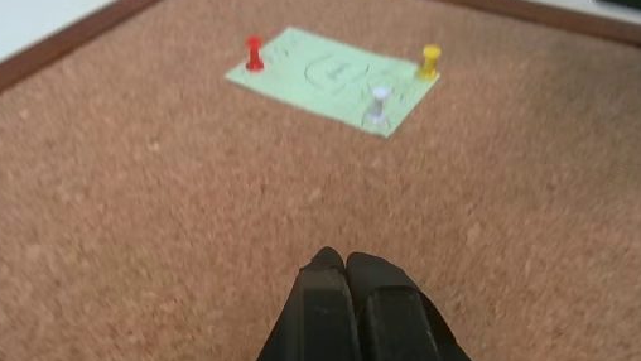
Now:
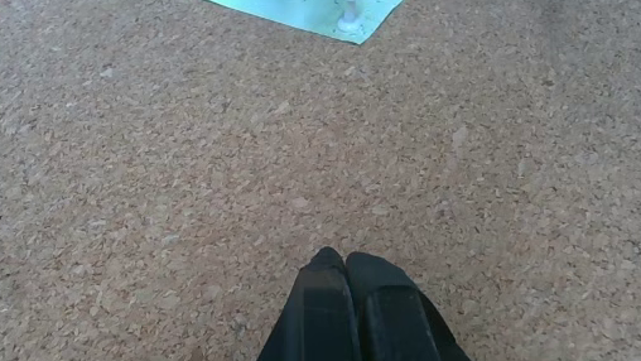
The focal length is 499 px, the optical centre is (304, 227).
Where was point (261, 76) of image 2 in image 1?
[296, 161]
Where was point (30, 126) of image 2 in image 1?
[85, 195]
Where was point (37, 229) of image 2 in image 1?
[93, 296]
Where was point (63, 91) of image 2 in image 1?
[115, 162]
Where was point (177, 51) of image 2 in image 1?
[218, 130]
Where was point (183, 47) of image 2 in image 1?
[224, 127]
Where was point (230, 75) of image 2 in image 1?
[267, 158]
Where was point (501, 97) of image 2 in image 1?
[510, 199]
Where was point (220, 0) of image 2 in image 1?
[257, 86]
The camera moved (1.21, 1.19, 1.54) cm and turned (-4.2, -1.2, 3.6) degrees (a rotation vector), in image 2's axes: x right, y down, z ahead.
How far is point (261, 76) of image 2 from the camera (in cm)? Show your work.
Match in image 1: (296, 161)
Lens distortion: small
With the camera's turn undone = (296, 161) rotated by (4.2, 1.2, -3.6) degrees = (301, 124)
Parallax in y = 124 - 76 = 48 px
Pixels from centre = 124 - 227 = -103 px
Depth = (focal length * move down - pixels from centre * move ahead) / parallax = (499 * 1.19 - (-103) * 1.54) / 48 = (593.81 - (-158.62)) / 48 = 752.43 / 48 = 15.7 cm
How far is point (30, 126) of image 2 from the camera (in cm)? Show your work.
Match in image 1: (85, 195)
Lens distortion: small
With the camera's turn undone = (85, 195) rotated by (4.2, 1.2, -3.6) degrees = (93, 172)
Parallax in x = 93 - 30 = 63 px
Pixels from centre = 93 - 304 = -211 px
Depth = (focal length * move right - pixels from centre * move ahead) / parallax = (499 * 1.21 - (-211) * 1.54) / 63 = (603.79 - (-324.94)) / 63 = 928.73 / 63 = 14.7 cm
